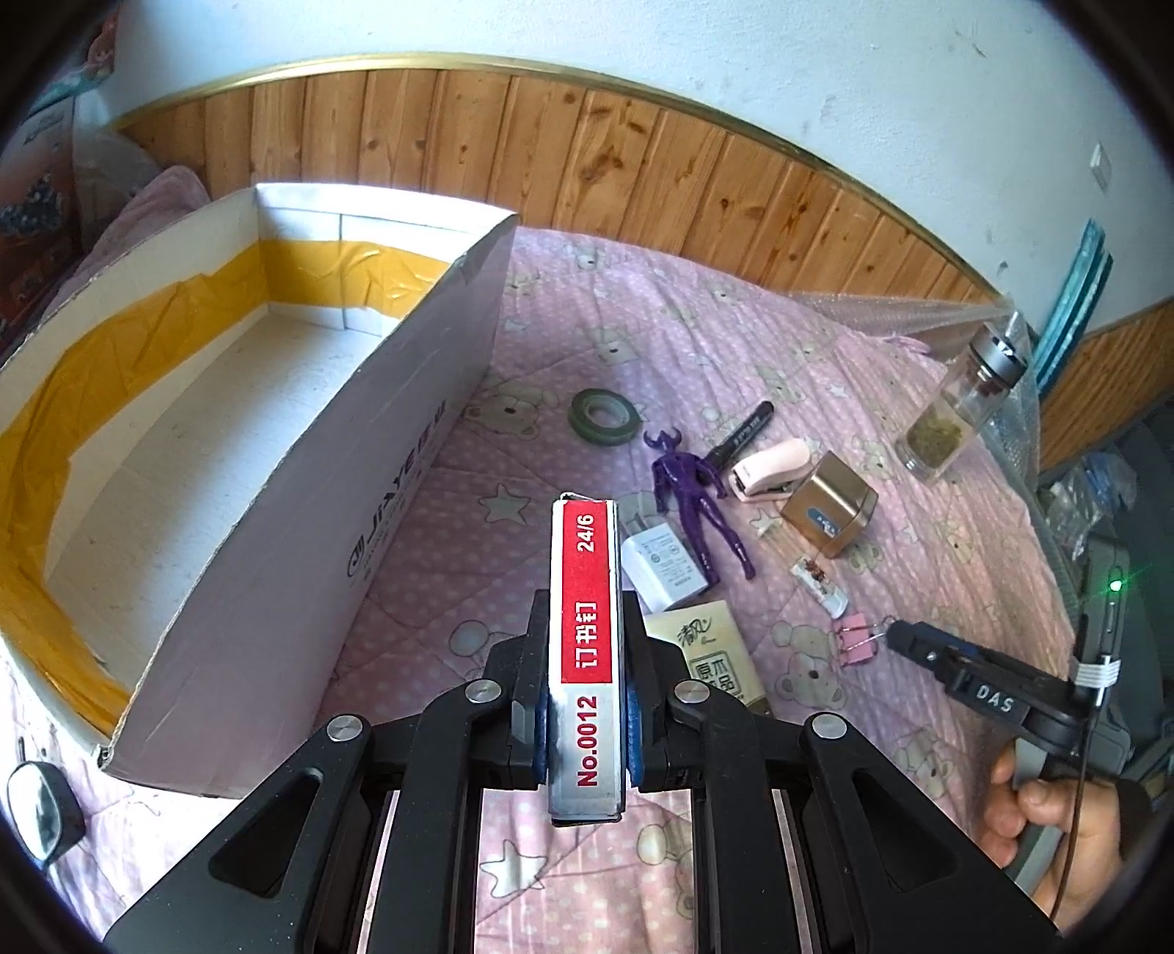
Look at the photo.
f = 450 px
- i wonder if the tape roll is wider than 0.03 m
Return a boolean.
- true
- Not the pixel distance, the real one: how far is the tape roll located at (605, 419) from the white box located at (221, 428) in m?
- approximately 0.265 m
- At what distance from the camera does the tape roll appear in m?
- approximately 0.311 m
- Camera distance of the white box located at (221, 428) in m?
- approximately 0.225 m
